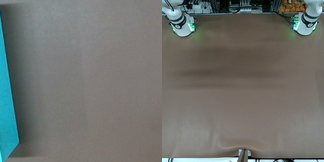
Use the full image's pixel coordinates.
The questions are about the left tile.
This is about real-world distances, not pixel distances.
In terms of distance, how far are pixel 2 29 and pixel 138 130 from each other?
1.168 ft

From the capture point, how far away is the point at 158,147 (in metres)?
0.633

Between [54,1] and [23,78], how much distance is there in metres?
0.177

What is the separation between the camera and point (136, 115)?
24.88 inches

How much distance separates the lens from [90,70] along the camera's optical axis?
0.637 m

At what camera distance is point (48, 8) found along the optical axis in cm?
63.4

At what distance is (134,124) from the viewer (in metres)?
0.637

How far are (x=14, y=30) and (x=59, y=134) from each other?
0.240m

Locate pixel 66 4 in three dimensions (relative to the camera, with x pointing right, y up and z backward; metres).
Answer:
(-0.027, 0.154, -0.625)

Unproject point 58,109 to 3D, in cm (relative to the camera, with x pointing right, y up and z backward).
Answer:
(-4.7, -6.2, -66.9)

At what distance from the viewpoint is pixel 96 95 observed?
2.111 feet

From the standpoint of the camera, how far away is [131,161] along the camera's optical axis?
65.3 centimetres

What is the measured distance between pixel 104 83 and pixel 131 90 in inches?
2.37

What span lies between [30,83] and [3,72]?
5.9cm

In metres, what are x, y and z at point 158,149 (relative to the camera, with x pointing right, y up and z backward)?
(0.171, -0.153, -0.634)

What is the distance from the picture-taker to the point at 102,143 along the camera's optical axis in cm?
66.1

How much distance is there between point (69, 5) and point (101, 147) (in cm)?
31.1

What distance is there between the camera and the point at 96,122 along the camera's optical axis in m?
0.654
